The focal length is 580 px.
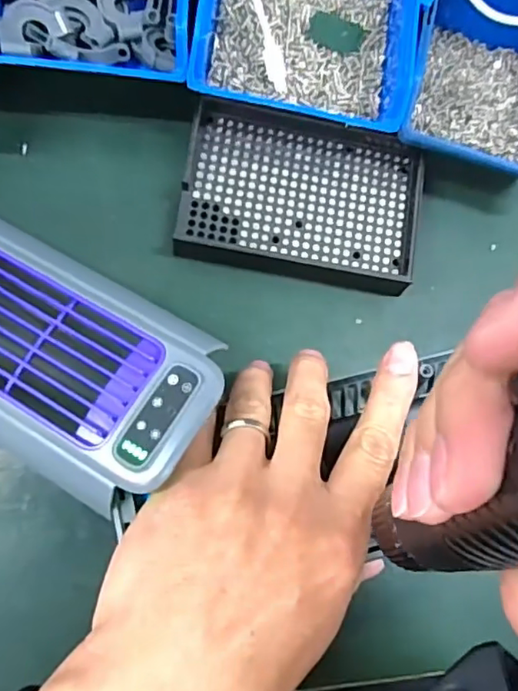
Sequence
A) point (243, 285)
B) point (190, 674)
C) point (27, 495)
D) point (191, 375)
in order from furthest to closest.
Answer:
point (243, 285) → point (27, 495) → point (191, 375) → point (190, 674)

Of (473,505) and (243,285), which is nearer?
(473,505)

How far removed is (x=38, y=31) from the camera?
329 mm

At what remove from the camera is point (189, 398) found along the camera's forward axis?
0.727ft

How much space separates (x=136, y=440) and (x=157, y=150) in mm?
202

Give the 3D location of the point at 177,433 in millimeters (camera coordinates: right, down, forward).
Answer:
(-30, 33, 219)

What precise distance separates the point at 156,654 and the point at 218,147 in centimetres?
26.3

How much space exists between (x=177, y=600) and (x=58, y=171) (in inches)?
10.12

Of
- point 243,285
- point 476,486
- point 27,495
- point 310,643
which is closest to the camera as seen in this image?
point 476,486

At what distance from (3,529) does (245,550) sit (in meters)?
0.157

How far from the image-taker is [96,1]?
0.346 meters

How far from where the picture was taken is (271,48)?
1.089 ft

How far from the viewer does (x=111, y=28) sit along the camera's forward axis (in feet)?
1.123

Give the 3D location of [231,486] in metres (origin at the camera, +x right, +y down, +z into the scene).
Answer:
(-0.010, 0.052, 0.215)

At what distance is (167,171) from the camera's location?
34.9 centimetres

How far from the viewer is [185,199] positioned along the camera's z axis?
0.329m

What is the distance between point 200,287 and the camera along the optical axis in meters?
0.333

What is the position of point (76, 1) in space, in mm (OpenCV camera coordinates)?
(-102, -192, 338)

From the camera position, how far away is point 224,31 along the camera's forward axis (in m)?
0.345

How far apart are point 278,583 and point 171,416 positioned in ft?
0.234

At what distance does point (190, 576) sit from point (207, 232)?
19.2cm

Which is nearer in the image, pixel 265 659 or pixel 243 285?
pixel 265 659

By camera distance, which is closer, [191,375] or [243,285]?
[191,375]
